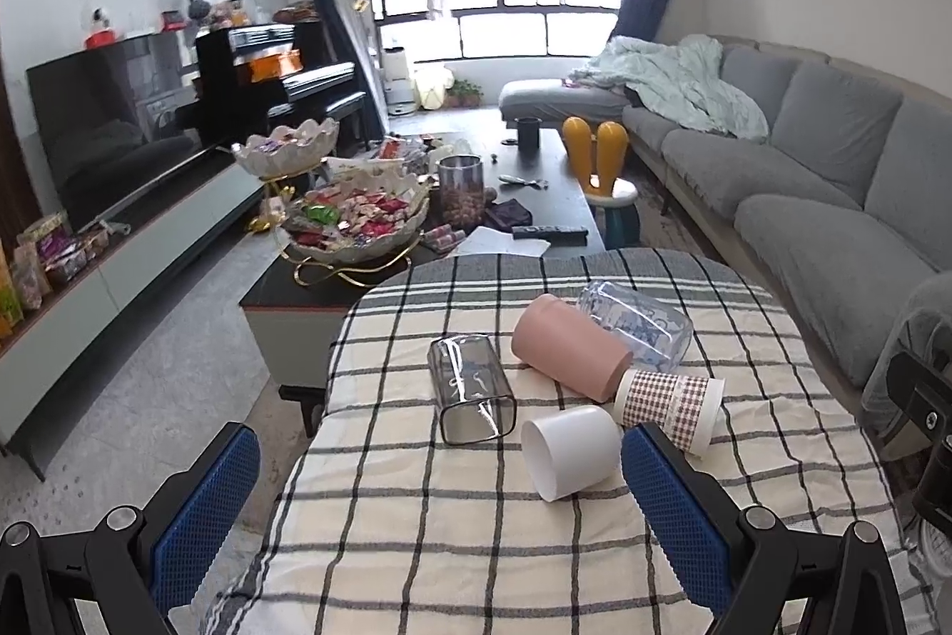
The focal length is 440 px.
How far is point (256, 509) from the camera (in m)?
0.845
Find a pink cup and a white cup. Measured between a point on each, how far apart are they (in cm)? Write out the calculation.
Pink cup: pixel (570, 343), depth ≈ 39.8 cm
White cup: pixel (570, 451), depth ≈ 29.7 cm
Offset across the image ≈ 7.5 cm
Depth offset = 39.8 − 29.7 = 10.1 cm
Distance = √(offset across the image² + depth offset²) = √(7.5² + 10.1²) = 12.6 cm
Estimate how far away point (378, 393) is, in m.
0.446
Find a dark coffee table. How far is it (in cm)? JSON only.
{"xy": [545, 188], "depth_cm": 111.9}
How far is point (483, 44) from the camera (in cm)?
406.8
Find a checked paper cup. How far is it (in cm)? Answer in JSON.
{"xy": [673, 405], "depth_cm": 32.2}
